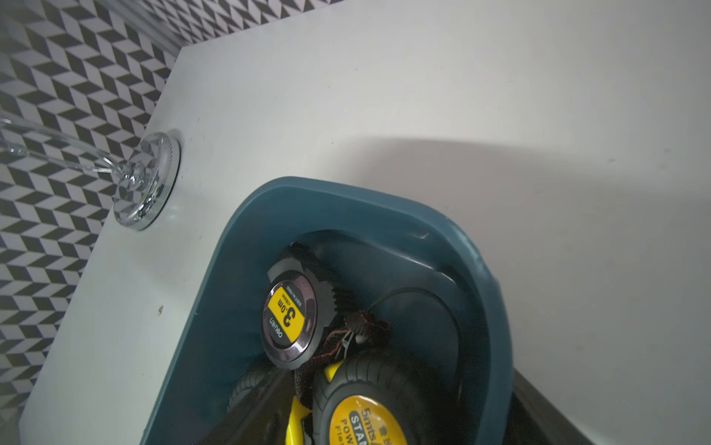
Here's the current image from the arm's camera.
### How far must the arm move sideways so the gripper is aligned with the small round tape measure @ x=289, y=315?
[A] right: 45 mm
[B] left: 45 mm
[B] left: 45 mm

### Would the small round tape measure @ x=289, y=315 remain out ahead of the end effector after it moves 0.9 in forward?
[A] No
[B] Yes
[B] Yes

